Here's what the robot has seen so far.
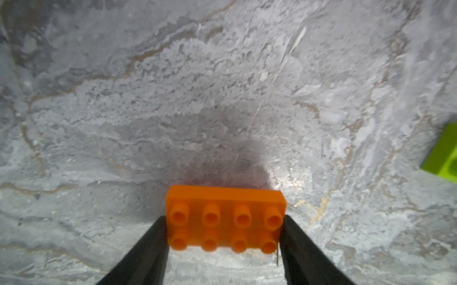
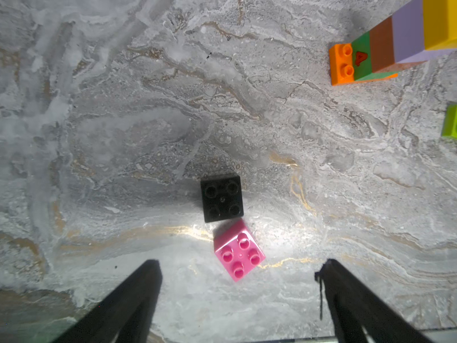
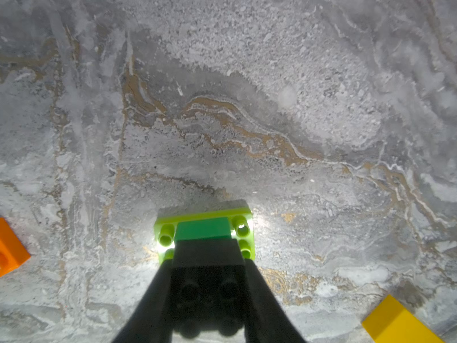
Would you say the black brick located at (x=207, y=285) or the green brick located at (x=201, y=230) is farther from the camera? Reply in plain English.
The green brick, I'd say.
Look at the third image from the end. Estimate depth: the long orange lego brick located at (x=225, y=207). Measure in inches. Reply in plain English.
About 3.3 in from the camera.
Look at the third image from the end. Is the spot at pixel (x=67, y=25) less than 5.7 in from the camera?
yes
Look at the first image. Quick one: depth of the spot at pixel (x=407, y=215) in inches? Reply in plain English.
I'd estimate 4.3 in.
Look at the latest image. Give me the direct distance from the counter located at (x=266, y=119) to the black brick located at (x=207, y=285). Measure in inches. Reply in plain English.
My estimate is 3.3 in.
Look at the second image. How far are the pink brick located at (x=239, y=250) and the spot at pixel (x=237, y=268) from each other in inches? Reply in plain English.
0.5 in or so.
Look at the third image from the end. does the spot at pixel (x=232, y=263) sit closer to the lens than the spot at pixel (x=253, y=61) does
no
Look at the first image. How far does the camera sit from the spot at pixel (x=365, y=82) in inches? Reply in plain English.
3.4 in.
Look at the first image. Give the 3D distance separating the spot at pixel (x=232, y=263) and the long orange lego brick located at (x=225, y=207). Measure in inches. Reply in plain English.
Around 2.3 in.
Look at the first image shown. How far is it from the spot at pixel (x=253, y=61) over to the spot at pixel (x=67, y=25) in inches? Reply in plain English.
About 3.6 in apart.
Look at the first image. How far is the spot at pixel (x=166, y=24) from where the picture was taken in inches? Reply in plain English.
The camera is 3.0 in from the spot at pixel (x=166, y=24).
